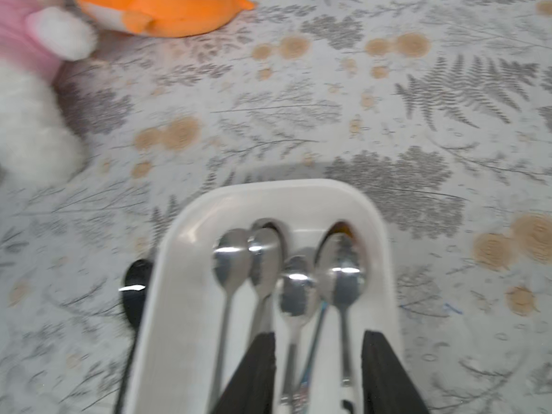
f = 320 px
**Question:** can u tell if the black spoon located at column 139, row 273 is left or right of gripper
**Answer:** left

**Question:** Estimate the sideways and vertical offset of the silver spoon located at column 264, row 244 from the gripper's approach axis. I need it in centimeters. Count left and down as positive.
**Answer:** (4.7, 8.2)

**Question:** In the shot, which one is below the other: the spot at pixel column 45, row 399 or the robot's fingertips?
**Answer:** the spot at pixel column 45, row 399

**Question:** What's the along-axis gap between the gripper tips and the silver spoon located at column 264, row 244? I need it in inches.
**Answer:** 5.8

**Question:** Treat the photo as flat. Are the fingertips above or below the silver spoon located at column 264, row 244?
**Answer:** below

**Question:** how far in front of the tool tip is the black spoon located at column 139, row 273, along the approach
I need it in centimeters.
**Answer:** 13.6

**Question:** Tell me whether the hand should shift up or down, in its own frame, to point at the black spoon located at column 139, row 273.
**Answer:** down

